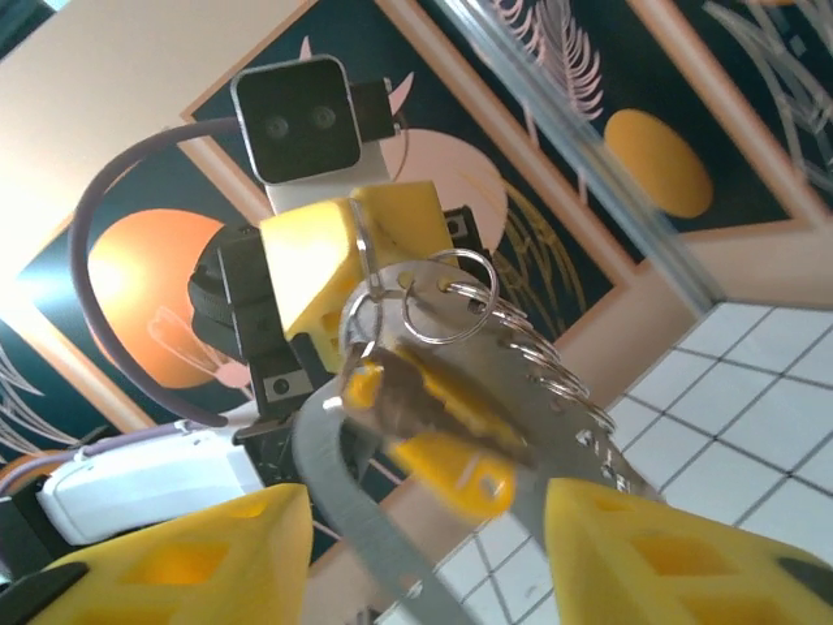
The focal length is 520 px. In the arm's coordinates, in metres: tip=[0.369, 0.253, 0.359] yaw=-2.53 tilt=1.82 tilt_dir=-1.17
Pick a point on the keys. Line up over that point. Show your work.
Keys: at (423, 410)
Where the gripper would land: below the image
Error right in the image ~ 0.006 m
Error up in the image ~ 0.024 m
Image right, in the arm's axes = (cos(yaw), sin(yaw)) = (cos(-2.53), sin(-2.53)) = (-0.819, -0.574)
Image up, in the arm's axes = (-sin(yaw), cos(yaw)) = (0.574, -0.819)
Move = error right * image right + error up * image up = 0.006 * (-0.819, -0.574) + 0.024 * (0.574, -0.819) = (0.009, -0.023) m
Target = tip + move = (0.369, 0.253) + (0.009, -0.023) = (0.378, 0.230) m
Length of the move = sqrt(0.009**2 + (-0.023)**2) = 0.025 m
Lined up before moving (within 0.02 m)? 0.025 >= 0.02, so no
